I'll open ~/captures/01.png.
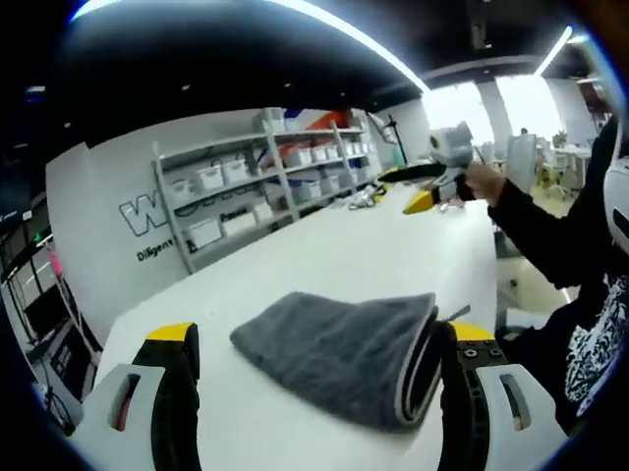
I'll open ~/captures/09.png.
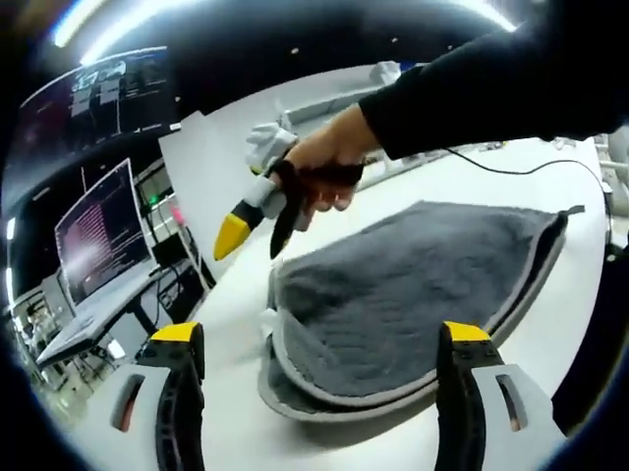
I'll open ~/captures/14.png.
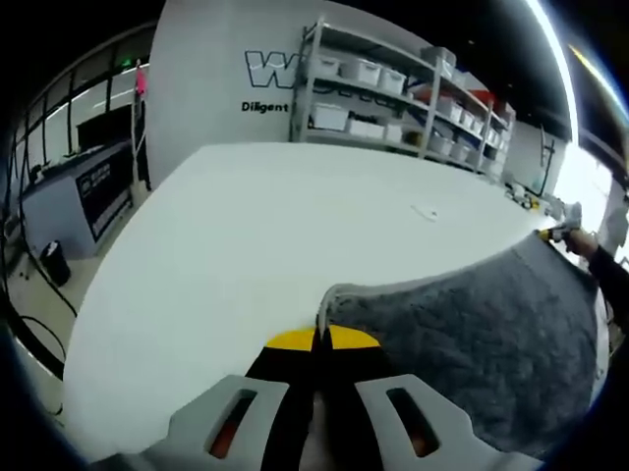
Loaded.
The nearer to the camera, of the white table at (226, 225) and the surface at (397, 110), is the white table at (226, 225).
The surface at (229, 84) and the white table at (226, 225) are 231.9 cm apart.
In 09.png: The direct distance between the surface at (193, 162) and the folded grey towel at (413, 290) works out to 302.6 cm.
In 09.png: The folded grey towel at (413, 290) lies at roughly 17.8 cm from the camera.
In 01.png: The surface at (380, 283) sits 41.3 cm from the camera.
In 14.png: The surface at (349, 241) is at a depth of 21.4 cm.
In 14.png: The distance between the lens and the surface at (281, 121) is 210.2 cm.
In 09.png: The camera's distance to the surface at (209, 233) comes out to 256.0 cm.
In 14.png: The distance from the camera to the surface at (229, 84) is 165.2 cm.
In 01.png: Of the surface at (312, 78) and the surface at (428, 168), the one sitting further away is the surface at (312, 78).
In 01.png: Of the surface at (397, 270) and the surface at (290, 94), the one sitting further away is the surface at (290, 94).
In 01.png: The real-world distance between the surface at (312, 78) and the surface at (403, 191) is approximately 282.8 cm.
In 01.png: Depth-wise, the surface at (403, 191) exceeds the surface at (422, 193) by 104.6 cm.
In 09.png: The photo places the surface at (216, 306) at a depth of 37.1 cm.
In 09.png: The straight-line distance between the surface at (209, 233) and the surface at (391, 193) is 253.4 cm.
